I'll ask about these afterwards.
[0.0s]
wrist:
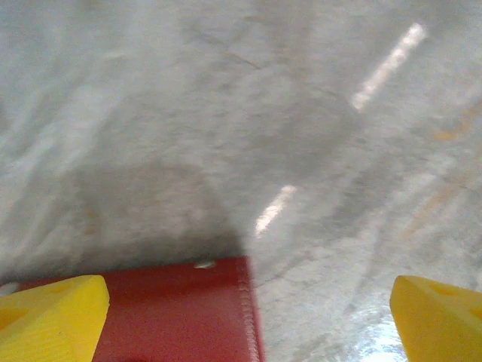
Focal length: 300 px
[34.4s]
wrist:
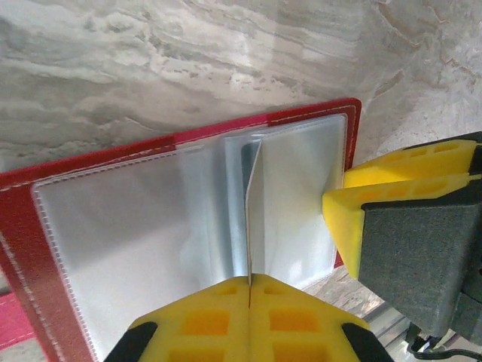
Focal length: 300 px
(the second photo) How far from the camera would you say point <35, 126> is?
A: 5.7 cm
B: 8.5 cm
B: 8.5 cm
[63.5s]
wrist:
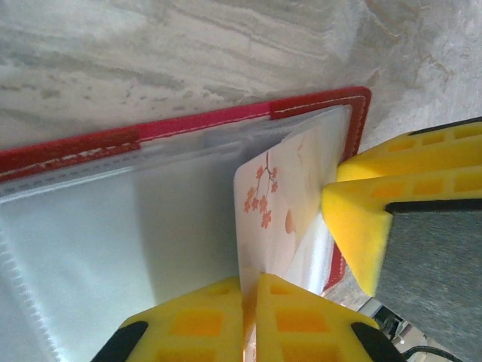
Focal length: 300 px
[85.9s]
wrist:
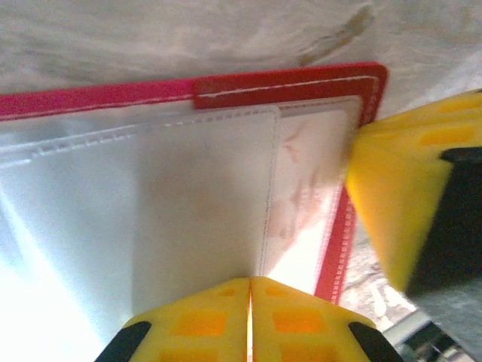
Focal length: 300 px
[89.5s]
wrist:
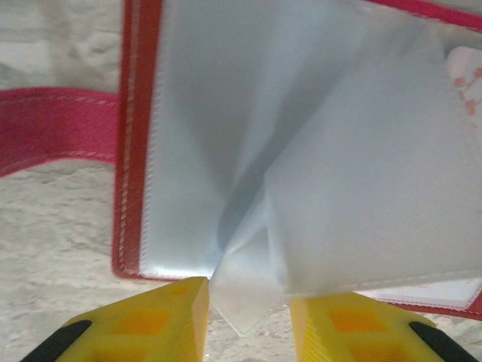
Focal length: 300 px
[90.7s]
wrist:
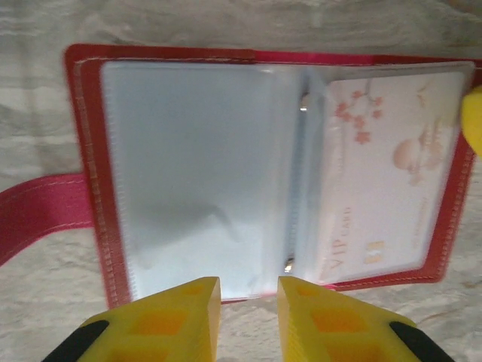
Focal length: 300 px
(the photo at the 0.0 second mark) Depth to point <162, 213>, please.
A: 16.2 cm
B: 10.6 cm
B: 10.6 cm
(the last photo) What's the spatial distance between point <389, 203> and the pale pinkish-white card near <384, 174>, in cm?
1.5 cm
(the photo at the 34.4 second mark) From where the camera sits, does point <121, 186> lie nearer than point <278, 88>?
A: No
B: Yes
B: Yes
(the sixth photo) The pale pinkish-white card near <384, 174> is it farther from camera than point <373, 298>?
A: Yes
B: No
B: No
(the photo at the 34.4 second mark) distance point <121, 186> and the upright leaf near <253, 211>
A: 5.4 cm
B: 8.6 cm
A: 5.4 cm
